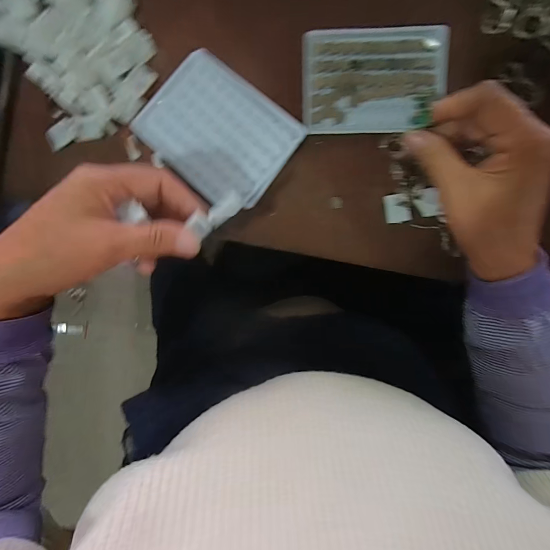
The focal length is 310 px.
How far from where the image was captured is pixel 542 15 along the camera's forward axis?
271 millimetres

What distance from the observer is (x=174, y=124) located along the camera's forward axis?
0.30 metres

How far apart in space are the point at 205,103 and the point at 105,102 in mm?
98

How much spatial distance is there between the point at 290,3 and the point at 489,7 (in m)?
0.20

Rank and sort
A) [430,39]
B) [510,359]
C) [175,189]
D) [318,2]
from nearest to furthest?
[175,189], [510,359], [430,39], [318,2]

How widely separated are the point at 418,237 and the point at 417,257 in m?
0.02

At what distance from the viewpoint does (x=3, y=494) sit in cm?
24.5

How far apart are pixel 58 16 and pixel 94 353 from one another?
108.3 centimetres

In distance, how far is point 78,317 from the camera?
3.628 feet

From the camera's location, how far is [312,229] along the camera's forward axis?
0.31 m

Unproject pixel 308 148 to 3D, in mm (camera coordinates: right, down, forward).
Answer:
(33, -124, 302)

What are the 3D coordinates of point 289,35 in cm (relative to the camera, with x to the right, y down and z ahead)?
(1.7, -27.4, 35.1)

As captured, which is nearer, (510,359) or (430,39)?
(510,359)

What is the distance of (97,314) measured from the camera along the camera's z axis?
1.11 meters

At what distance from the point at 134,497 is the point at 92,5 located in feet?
1.33

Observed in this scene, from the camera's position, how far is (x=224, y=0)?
0.33 metres

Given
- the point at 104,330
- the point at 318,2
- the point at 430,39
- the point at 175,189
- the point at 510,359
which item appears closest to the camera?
the point at 175,189

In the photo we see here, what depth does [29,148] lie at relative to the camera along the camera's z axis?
0.34 m

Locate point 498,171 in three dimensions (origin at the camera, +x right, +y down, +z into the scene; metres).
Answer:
(0.145, -0.067, 0.198)

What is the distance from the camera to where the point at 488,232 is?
0.21 m

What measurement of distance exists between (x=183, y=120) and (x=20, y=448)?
1.046ft

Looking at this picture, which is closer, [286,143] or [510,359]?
[510,359]

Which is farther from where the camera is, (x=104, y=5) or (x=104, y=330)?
(x=104, y=330)
